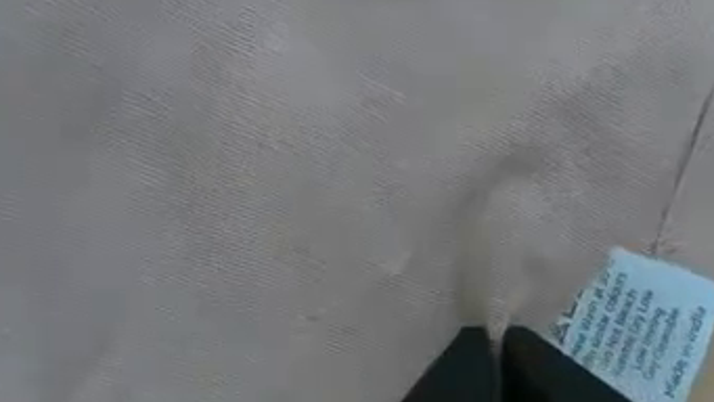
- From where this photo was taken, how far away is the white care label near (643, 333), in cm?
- Roughly 11.0 centimetres from the viewpoint.
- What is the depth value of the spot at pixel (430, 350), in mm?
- 112 millimetres from the camera.
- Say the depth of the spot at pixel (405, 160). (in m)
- Around 0.110 metres.
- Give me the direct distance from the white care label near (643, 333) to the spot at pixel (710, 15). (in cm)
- Somewhere around 5.4 centimetres.
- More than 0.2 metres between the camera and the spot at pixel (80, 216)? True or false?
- false
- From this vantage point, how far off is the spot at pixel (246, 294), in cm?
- Roughly 11.3 centimetres.
